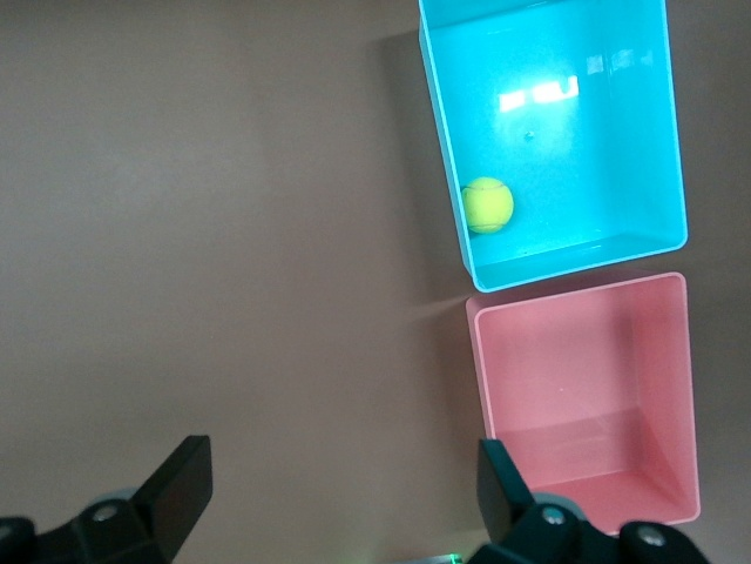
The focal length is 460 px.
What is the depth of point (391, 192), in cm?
57.1
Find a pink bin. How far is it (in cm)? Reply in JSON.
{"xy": [582, 357], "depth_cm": 61.2}
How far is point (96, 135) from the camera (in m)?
0.555
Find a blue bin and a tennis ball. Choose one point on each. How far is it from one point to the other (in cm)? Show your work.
Blue bin: pixel (552, 93), depth ≈ 55.8 cm
Tennis ball: pixel (486, 196), depth ≈ 54.1 cm
Difference in the image plane ≈ 15.7 cm
Depth difference = 55.8 − 54.1 = 1.7 cm
Distance = √(difference in the image plane² + depth difference²) = √(15.7² + 1.7²) = 15.8 cm
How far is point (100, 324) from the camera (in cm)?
59.7
